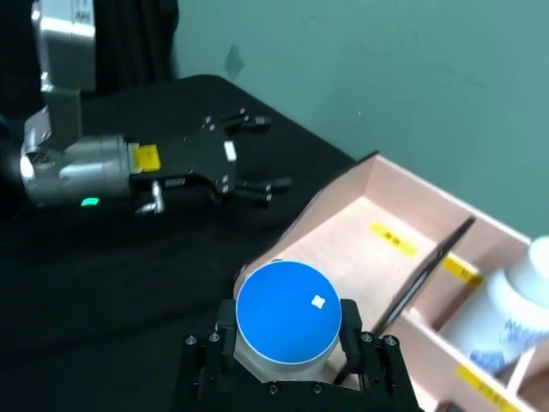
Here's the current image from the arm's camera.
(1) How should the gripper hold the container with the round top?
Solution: Upright, with a gentle grip on its sides
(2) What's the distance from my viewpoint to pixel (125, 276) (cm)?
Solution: Pixel (125, 276) sits about 37.3 centimeters away.
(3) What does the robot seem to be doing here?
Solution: It seems to be holding a lidded container next to a divided tray, perhaps to sort or put away items.
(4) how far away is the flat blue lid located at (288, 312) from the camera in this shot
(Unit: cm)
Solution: It's roughly 14.9 centimeters from the lens.
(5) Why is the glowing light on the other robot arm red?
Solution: The glowing light on that arm is actually green, not red.
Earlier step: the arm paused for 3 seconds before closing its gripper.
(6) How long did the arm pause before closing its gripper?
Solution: 3 seconds
